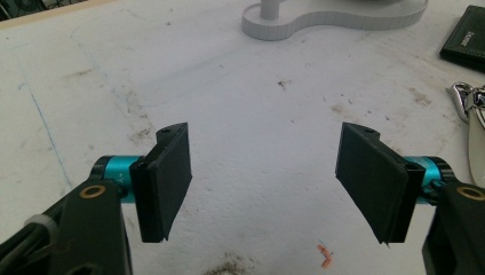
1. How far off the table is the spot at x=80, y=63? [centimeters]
0.0
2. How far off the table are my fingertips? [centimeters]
4.4
